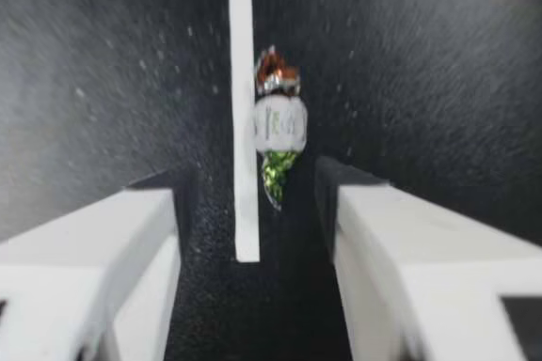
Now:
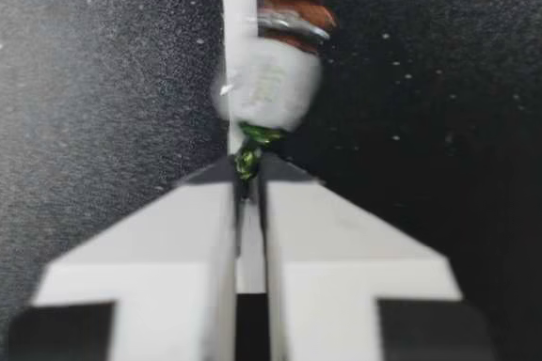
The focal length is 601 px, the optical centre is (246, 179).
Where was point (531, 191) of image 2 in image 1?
[450, 186]
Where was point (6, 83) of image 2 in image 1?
[100, 112]
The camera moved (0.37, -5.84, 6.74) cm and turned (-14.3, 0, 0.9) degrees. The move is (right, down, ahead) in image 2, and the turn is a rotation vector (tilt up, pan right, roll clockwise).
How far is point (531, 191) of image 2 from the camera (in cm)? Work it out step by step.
In image 1: (450, 186)
Lens distortion: small
With the camera's turn undone = (450, 186) rotated by (14.3, 0, -0.9) degrees = (455, 30)
Shift in y = 30 − 191 = -161 px
Pixels from centre = 30 − 179 = -149 px
Depth = (focal length × move down − pixels from centre × move ahead) / shift = (601 × (-5.84) − (-149) × 6.74) / (-161) = (-3509.84 − (-1004.26)) / (-161) = -2505.58 / (-161) = 15.6 cm
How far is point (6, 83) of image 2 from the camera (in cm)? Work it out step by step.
In image 1: (100, 112)
Lens distortion: small
With the camera's turn undone = (100, 112) rotated by (14.3, 0, -0.9) degrees = (89, -45)
Shift in y = -45 − 83 = -128 px
Pixels from centre = -45 − 179 = -224 px
Depth = (focal length × move down − pixels from centre × move ahead) / shift = (601 × (-5.84) − (-224) × 6.74) / (-128) = (-3509.84 − (-1509.76)) / (-128) = -2000.08 / (-128) = 15.6 cm
